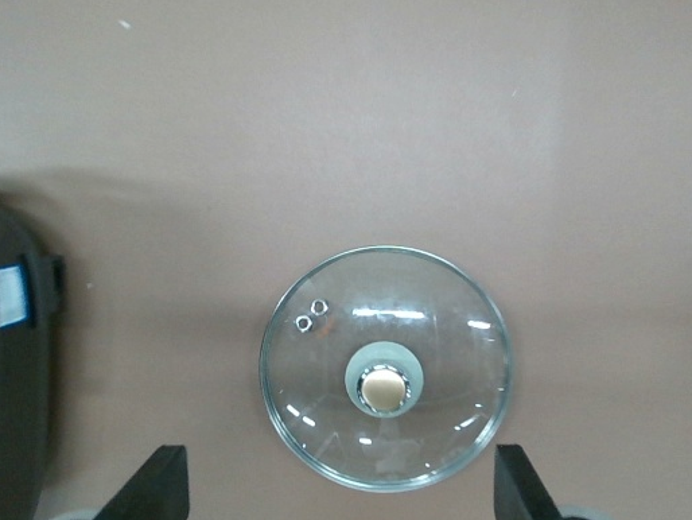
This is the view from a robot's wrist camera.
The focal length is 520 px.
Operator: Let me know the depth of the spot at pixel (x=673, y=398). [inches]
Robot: 19.1 in.
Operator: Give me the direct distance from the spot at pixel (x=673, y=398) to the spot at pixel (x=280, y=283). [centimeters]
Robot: 39.6 cm.
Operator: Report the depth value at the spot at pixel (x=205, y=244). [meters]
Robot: 0.507 m.
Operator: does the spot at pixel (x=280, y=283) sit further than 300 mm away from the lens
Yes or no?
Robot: Yes.
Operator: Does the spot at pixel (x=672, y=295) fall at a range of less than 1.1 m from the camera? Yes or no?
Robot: Yes.
